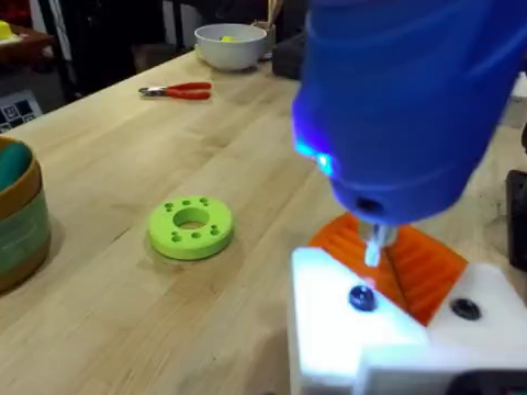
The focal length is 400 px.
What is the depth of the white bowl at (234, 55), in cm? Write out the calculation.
Physical size ≈ 13.5 cm
Edge pixels: (199, 47), (264, 47)
Size in pixels = 264 − 199 = 65 px
Distance from the camera = focal length × physical size / size in pixels = 400 × 13.5 / 65 = 83.1 cm
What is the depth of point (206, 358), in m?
0.32
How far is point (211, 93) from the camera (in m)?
0.76
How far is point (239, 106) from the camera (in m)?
0.71
